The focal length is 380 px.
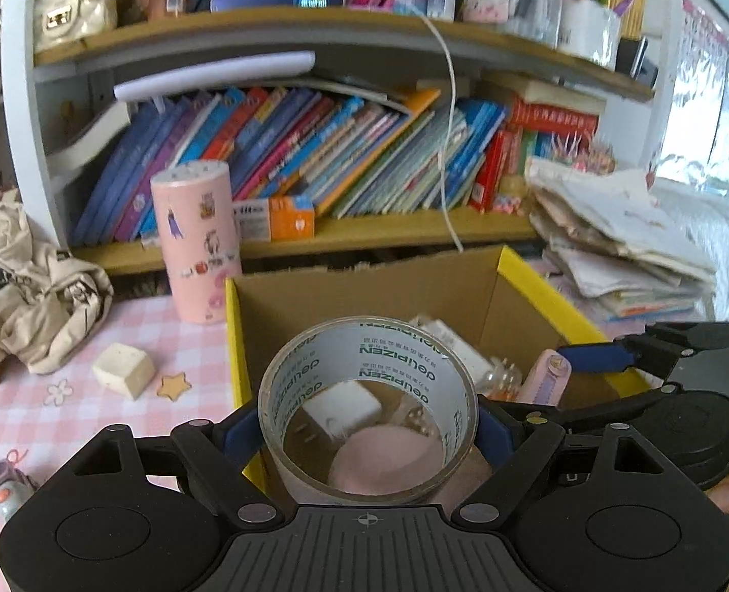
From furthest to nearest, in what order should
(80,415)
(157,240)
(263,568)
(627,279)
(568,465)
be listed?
(157,240) > (627,279) > (80,415) > (568,465) > (263,568)

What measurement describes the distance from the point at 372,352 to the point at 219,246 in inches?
9.94

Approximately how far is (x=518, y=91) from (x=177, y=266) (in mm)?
544

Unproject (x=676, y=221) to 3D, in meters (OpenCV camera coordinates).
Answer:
(0.878, -0.222, 0.786)

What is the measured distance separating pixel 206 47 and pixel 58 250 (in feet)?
1.045

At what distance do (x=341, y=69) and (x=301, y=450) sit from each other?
511mm

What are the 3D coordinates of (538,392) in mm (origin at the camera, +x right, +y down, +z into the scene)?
(99, 54, 194)

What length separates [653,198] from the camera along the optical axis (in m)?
0.535

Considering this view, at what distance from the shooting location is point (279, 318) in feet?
0.931

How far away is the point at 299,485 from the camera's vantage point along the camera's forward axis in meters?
0.099

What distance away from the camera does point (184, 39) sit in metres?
0.357

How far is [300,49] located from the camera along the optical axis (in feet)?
1.489

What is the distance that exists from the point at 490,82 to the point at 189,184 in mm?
522

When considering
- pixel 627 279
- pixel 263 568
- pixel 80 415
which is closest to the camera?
pixel 263 568

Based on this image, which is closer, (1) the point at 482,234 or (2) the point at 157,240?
(2) the point at 157,240

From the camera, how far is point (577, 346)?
21.1 centimetres

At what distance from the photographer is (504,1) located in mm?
333

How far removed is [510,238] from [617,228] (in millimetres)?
199

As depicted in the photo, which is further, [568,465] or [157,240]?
[157,240]

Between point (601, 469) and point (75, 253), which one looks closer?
point (601, 469)

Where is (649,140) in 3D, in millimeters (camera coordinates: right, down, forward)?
(506, -285, 495)

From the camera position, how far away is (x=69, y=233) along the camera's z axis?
1.322 feet

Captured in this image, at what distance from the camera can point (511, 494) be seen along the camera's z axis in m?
0.062
